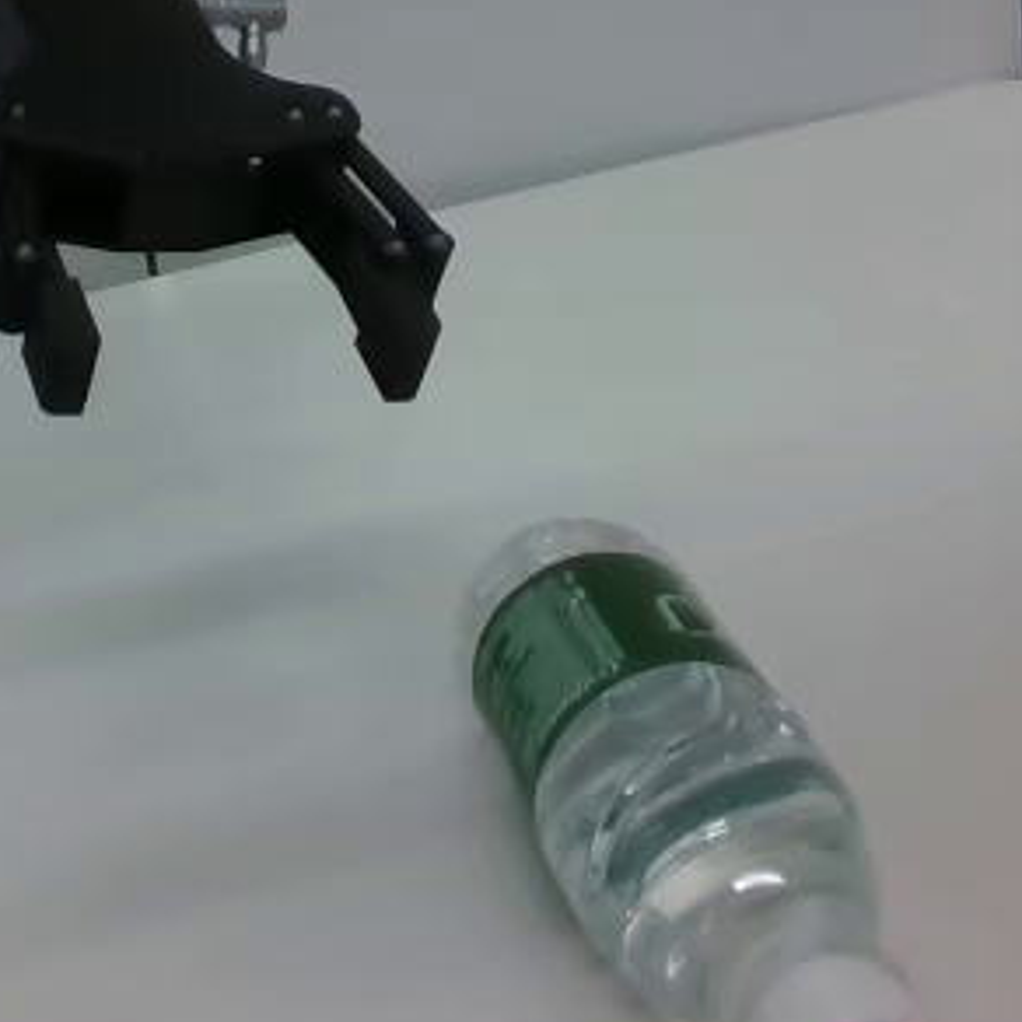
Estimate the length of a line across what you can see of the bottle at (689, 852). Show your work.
Physical span ≈ 5.9 cm
Endpoints: (579, 923), (827, 765)
Span in the image = √((827 − 579)² + (923 − 765)²) = 294 px
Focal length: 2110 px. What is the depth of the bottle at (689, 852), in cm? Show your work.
Depth = focal length × physical span / span in the image = 2110 × 5.9 / 294 = 42.3 cm
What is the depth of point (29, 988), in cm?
47.9
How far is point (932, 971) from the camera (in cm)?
43.4
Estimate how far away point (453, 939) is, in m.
0.470
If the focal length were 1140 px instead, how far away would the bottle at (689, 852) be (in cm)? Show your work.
Depth = focal length × physical span / span in the image = 1140 × 5.9 / 294 = 22.9 cm
